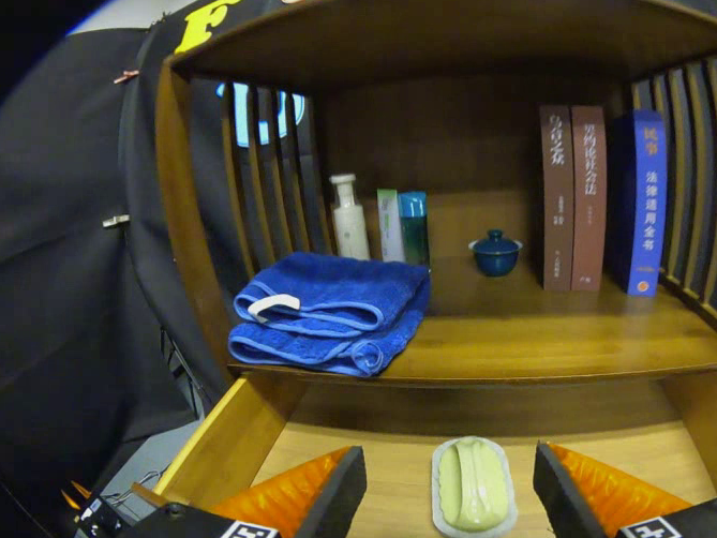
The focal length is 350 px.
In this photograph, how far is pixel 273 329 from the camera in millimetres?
325

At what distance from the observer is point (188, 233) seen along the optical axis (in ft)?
1.05

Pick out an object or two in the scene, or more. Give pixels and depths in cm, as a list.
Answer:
- blue book (644,204): 29.2 cm
- white pump bottle (347,217): 50.6 cm
- pale green soap bar (473,483): 22.8 cm
- teal container (414,227): 48.0 cm
- light oval dish (474,528): 19.0 cm

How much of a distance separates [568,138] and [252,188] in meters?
0.39

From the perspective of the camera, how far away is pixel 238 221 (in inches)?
15.74

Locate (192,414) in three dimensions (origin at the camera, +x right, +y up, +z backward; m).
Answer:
(-0.749, -0.645, -1.249)

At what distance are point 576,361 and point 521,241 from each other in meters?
0.34

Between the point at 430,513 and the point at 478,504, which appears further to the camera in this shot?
the point at 430,513

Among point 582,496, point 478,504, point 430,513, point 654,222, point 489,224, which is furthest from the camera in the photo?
point 489,224

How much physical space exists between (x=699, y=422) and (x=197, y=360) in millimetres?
1493

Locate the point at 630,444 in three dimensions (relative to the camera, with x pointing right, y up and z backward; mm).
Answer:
(266, -201, -230)

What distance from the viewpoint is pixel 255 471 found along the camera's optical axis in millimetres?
315

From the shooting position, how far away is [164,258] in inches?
45.25

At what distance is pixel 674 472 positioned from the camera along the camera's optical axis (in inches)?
6.66

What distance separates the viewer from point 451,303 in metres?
0.40

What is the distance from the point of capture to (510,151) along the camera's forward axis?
497mm

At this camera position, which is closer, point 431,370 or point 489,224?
point 431,370

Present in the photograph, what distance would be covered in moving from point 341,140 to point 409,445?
0.55 m
